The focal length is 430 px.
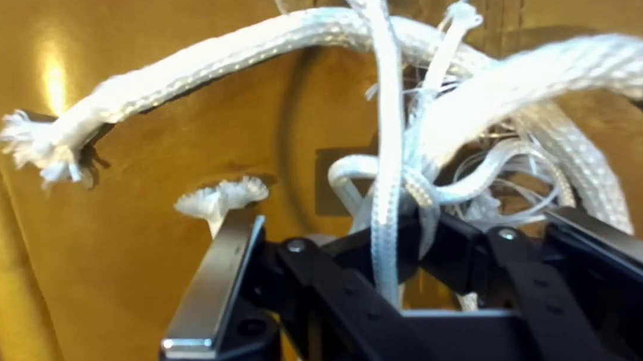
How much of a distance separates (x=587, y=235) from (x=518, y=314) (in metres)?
0.047

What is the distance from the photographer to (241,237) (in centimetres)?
12.6

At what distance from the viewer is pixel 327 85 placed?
0.177 meters

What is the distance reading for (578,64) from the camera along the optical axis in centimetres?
13.3

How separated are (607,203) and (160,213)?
0.620 feet

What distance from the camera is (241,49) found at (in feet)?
0.534

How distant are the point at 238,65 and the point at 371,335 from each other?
121 mm

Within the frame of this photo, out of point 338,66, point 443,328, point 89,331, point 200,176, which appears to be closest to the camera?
point 443,328

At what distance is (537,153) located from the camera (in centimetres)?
16.1

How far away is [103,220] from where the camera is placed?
215 mm

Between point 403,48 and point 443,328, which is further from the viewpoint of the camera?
point 403,48

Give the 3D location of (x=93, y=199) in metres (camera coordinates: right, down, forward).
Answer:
(-0.110, 0.009, 0.213)

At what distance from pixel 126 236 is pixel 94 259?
2.4 cm

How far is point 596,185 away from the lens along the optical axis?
6.15 inches

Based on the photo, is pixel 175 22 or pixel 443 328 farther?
pixel 175 22

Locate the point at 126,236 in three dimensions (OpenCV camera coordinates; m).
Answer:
(-0.095, 0.028, 0.216)

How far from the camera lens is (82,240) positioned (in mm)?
221

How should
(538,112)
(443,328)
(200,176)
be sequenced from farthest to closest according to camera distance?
(200,176)
(538,112)
(443,328)

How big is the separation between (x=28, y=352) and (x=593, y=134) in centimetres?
30.0

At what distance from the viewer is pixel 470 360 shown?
0.265 ft

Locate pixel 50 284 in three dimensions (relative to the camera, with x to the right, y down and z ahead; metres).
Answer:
(-0.142, 0.054, 0.232)

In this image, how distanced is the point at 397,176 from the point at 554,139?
6.5cm

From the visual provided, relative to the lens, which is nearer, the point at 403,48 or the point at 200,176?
the point at 403,48
